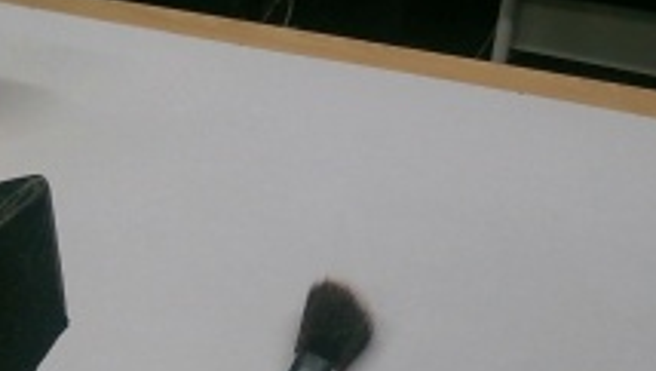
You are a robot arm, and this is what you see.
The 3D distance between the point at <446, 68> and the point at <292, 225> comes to 246mm.
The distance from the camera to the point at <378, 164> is 345mm.
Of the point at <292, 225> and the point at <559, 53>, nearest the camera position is the point at <292, 225>.
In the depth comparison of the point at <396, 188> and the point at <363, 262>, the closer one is the point at <363, 262>.
